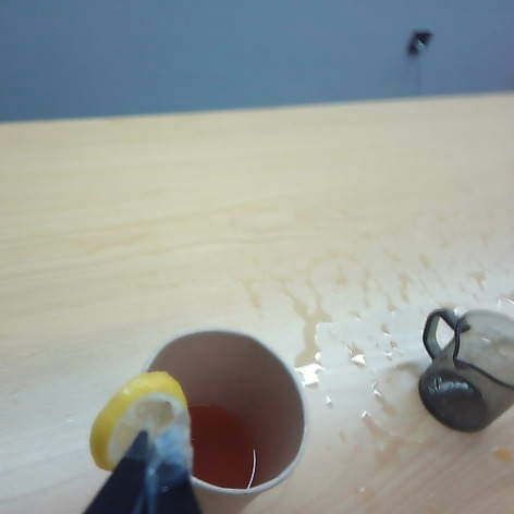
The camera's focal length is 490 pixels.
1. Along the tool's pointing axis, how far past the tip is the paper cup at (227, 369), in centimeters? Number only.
12.3
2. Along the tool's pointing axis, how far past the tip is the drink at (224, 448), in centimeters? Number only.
11.3
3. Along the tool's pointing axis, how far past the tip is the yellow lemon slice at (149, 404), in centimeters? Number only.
7.8
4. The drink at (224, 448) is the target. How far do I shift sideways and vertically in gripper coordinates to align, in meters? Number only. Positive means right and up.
[0.021, -0.135]
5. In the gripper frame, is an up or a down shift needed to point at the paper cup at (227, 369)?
down
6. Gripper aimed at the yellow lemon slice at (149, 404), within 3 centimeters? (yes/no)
no
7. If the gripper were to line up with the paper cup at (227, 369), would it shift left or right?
right
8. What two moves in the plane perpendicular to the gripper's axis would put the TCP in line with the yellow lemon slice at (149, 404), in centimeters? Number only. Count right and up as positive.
[-1.2, -6.8]
